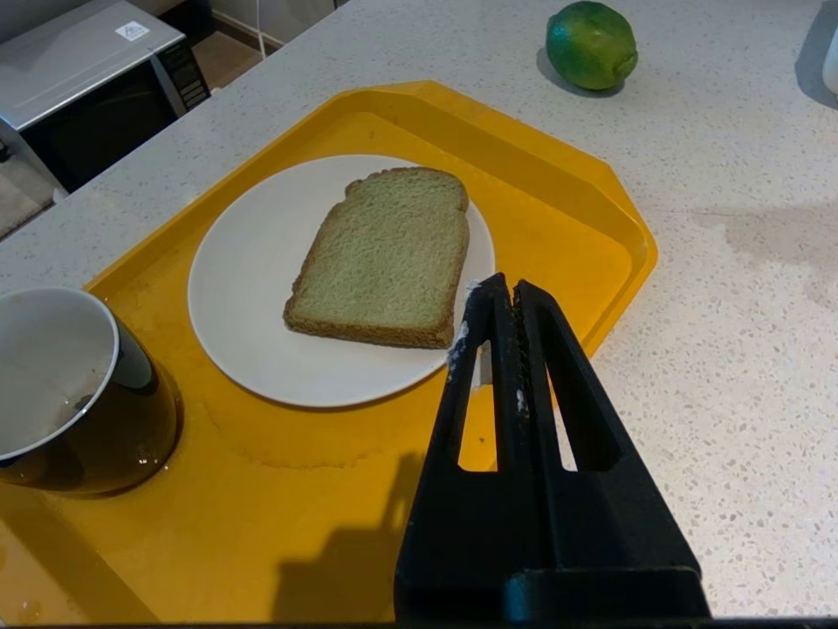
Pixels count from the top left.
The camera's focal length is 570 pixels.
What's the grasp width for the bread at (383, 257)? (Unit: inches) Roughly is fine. 4 inches
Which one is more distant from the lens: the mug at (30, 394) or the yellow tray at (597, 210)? the yellow tray
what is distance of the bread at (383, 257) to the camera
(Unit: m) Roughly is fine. 0.37 meters
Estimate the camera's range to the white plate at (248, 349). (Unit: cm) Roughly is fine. 35 centimeters
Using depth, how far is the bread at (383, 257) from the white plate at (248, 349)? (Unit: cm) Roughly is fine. 10 centimeters
